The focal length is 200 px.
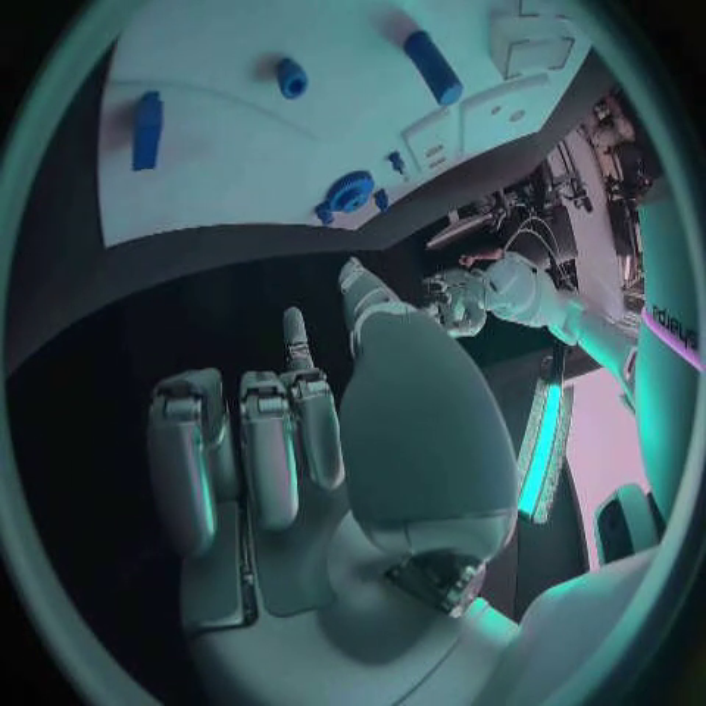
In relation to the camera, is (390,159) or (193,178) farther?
(390,159)

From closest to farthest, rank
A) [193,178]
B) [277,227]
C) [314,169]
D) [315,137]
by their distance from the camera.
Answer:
[193,178] → [315,137] → [314,169] → [277,227]

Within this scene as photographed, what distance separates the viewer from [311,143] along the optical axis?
4.80 inches

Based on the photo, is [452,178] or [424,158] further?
[452,178]

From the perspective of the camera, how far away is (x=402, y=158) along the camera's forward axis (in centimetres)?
19.2

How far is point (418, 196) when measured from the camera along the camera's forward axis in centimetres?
33.7

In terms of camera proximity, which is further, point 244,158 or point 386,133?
point 386,133

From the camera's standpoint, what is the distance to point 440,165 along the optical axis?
0.22 metres

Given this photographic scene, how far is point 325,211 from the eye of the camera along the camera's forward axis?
0.23 metres

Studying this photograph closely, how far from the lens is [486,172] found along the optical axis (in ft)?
0.98

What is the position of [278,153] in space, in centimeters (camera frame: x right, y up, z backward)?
(-5.3, 12.0, -11.6)

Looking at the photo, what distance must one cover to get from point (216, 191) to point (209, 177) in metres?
0.02

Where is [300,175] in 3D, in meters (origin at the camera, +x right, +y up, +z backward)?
(-0.045, 0.133, -0.156)

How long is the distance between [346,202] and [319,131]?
0.340 ft

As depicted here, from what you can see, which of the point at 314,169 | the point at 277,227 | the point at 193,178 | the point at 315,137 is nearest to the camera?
the point at 193,178

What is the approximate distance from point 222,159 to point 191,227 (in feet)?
0.23

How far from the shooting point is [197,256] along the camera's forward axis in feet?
0.61

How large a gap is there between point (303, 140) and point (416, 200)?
1.089 feet

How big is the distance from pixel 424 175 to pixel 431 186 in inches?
2.65

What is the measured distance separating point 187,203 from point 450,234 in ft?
5.67

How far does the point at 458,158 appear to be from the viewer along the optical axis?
216mm

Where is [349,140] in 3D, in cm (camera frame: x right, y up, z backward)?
(0.1, 14.7, -13.5)

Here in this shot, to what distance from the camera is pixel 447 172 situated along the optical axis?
10.44 inches
